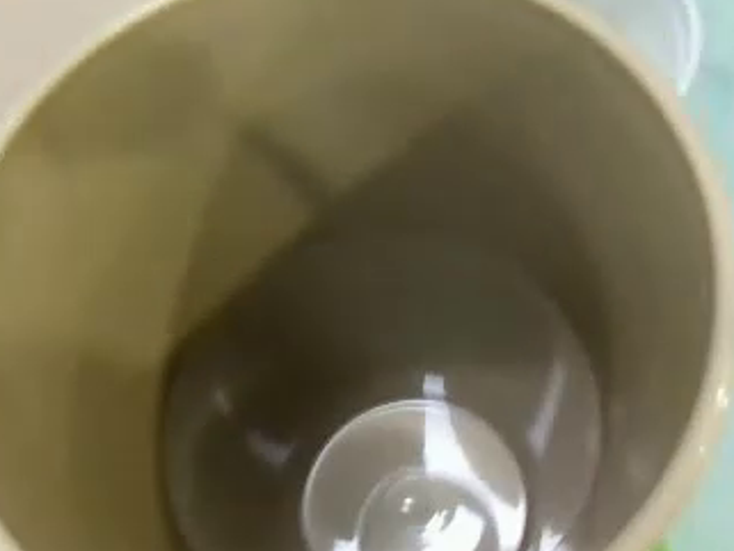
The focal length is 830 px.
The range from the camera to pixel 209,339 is 142mm.
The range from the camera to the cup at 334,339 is 154mm.
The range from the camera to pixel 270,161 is 126mm.
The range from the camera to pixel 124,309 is 125mm.
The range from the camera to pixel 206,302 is 138mm.
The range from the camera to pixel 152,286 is 128mm.
